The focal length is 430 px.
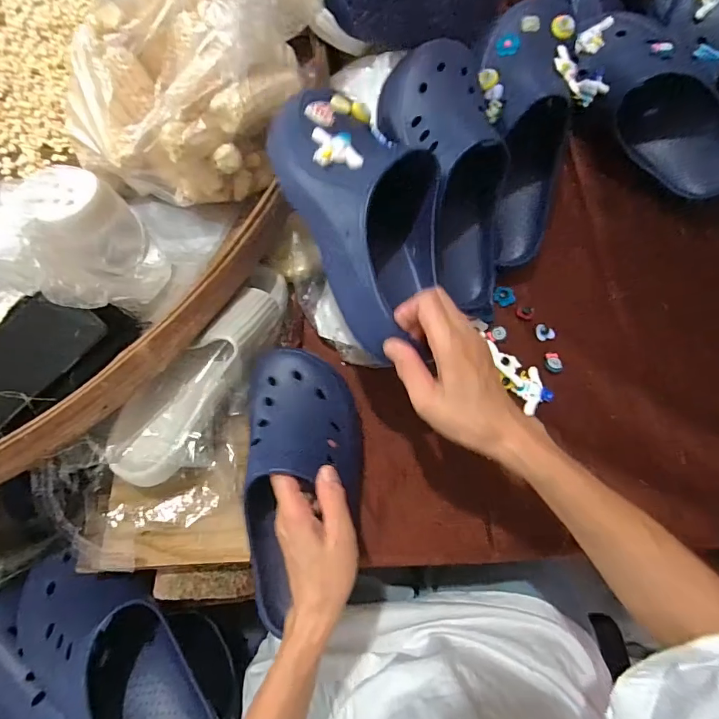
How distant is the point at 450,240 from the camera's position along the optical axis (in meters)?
0.495

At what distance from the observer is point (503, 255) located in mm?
535

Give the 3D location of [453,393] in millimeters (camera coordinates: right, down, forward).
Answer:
(66, 24, 303)

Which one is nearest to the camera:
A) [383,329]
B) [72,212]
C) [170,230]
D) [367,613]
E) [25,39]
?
[383,329]

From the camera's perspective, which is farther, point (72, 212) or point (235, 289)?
point (235, 289)

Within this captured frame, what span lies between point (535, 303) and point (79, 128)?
0.571 metres

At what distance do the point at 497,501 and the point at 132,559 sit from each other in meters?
0.355

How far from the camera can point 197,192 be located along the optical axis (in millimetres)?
477

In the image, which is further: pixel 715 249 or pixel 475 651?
pixel 715 249

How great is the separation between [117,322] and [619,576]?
19.33 inches

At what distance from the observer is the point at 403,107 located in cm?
45.5

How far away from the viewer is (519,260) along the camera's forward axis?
1.744ft

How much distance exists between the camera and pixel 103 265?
1.369 ft

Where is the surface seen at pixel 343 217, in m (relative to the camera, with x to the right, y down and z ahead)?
(-0.013, -0.116, 0.353)

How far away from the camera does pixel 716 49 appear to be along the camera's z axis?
2.008 ft

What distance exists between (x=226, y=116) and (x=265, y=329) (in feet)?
0.690

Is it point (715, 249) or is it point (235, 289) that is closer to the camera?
point (235, 289)

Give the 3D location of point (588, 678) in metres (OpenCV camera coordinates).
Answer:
(0.250, 0.349, 0.472)

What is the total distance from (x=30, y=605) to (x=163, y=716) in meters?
0.185

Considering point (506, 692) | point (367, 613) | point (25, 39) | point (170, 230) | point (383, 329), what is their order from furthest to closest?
point (25, 39), point (170, 230), point (367, 613), point (506, 692), point (383, 329)

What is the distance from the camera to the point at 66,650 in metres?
0.407

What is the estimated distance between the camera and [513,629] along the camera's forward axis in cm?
49.0
